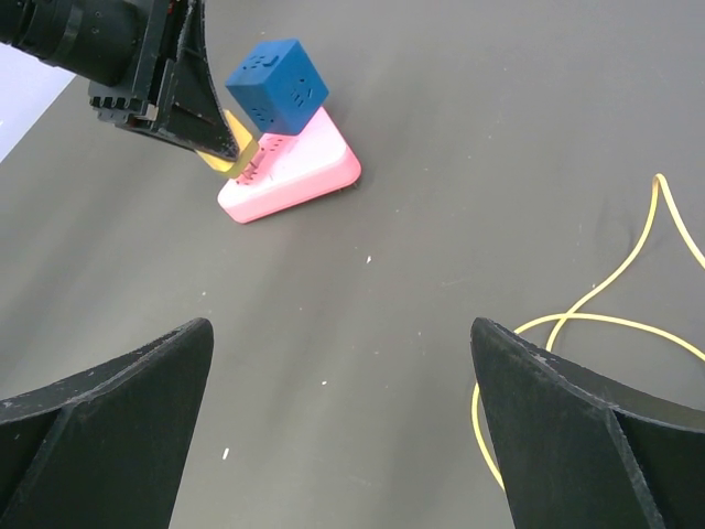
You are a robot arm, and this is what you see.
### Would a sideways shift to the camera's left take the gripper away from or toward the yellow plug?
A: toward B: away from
A: toward

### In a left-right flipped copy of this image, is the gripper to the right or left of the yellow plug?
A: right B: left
B: left

